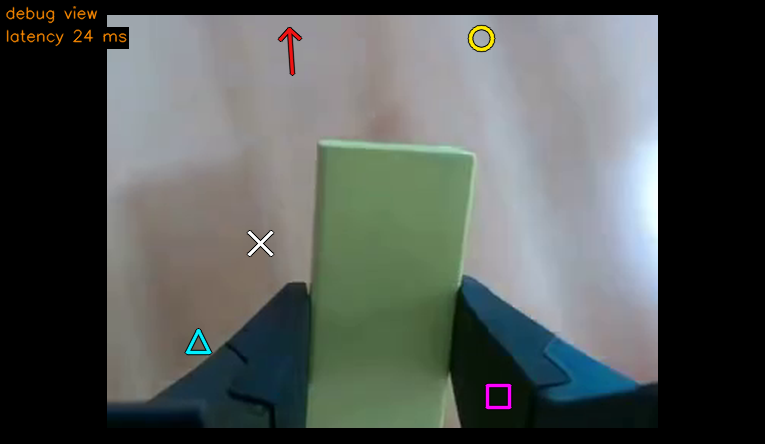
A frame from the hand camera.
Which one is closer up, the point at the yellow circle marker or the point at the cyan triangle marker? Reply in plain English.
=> Closer: the point at the cyan triangle marker
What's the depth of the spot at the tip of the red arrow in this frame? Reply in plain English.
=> Depth: 5.9 in.
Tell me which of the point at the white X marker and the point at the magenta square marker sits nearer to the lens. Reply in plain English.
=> The point at the magenta square marker, I think.
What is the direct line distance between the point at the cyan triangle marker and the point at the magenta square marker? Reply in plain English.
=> My estimate is 3.5 in.
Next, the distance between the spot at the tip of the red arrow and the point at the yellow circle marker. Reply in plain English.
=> I'd say 2.6 in.
